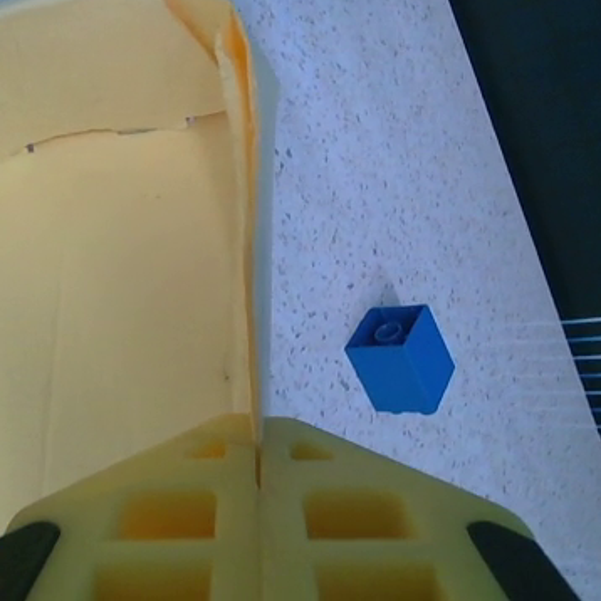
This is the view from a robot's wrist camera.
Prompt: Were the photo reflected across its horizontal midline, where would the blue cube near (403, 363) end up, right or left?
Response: right

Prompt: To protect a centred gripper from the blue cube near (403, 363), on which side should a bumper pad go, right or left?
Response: right

